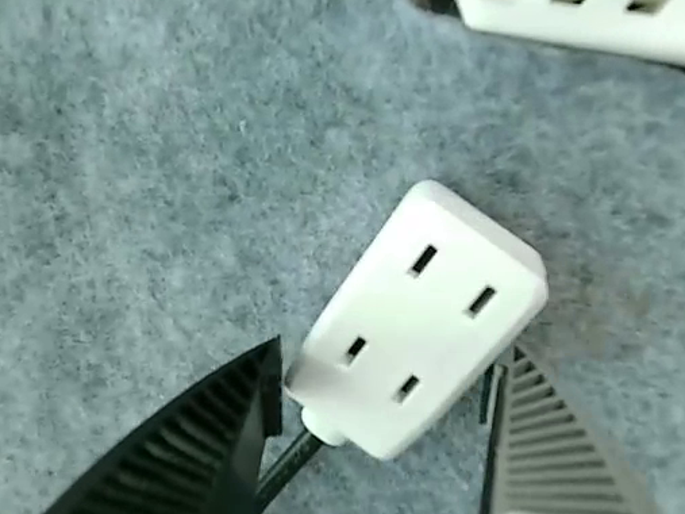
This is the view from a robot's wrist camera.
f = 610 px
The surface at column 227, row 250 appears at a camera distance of 14cm.
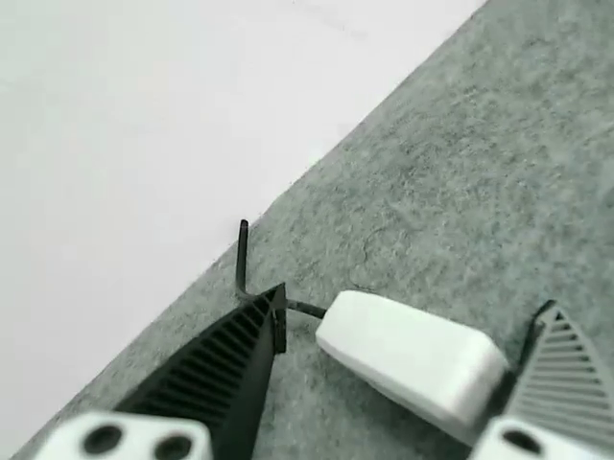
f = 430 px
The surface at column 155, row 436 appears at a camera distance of 7cm.
